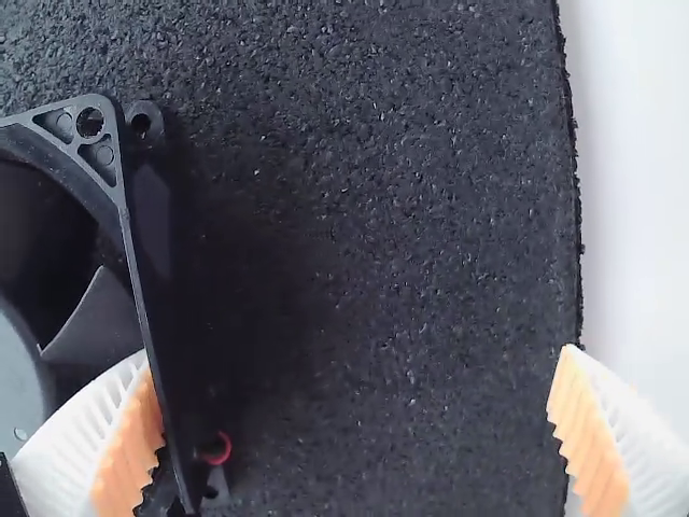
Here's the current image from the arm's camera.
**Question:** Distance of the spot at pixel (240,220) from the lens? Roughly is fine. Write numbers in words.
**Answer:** twelve centimetres

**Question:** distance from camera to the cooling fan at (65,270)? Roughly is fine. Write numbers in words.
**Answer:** nine centimetres

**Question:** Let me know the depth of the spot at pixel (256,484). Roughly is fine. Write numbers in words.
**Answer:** thirteen centimetres

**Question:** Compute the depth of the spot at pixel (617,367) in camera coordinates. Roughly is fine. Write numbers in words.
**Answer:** thirteen centimetres

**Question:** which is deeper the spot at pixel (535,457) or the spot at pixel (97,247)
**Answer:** the spot at pixel (535,457)

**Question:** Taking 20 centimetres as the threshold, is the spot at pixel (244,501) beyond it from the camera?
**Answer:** nope

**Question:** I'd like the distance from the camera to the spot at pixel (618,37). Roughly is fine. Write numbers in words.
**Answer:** eleven centimetres

